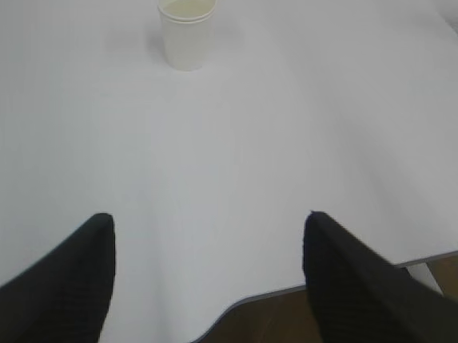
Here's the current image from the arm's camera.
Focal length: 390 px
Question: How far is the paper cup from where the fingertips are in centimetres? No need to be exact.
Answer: 36 cm

